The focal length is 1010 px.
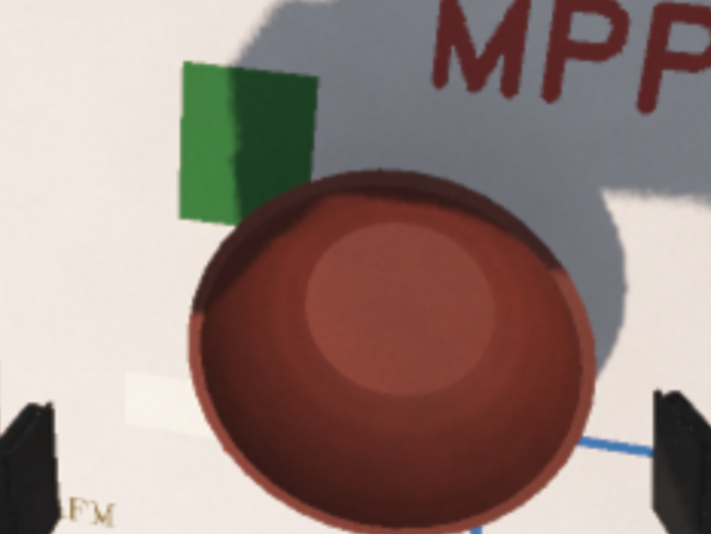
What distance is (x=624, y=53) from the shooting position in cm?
22.0

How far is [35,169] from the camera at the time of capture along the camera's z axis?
25.2 cm

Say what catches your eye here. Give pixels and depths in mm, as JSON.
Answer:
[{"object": "bowl", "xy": [392, 355], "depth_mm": 254}]

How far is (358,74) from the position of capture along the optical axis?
0.756 ft

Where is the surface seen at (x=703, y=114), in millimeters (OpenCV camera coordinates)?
(77, -34, 223)

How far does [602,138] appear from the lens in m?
0.228

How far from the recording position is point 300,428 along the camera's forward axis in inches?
9.94

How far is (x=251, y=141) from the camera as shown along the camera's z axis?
0.241 metres

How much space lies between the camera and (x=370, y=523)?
0.242m

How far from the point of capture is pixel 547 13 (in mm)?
219
